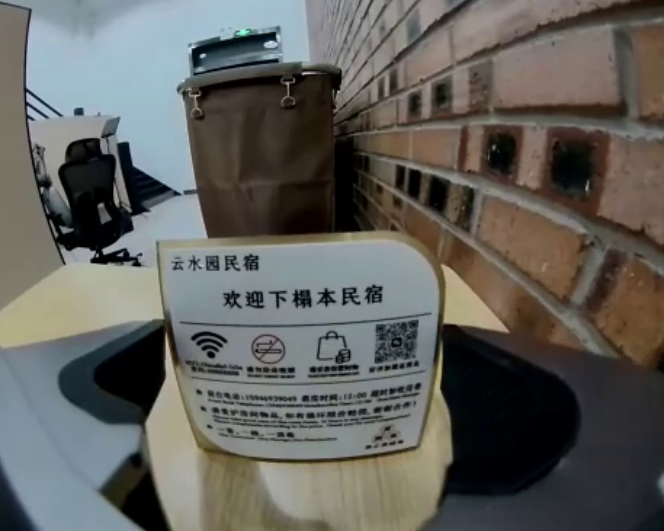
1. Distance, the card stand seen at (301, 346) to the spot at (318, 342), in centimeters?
0.7 centimeters
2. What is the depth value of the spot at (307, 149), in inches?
17.6 inches
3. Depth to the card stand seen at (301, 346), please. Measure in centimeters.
8.2 centimeters
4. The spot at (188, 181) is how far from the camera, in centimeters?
381.3 centimeters
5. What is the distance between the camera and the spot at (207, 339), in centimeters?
7.9 centimeters
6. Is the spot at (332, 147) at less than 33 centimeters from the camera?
No
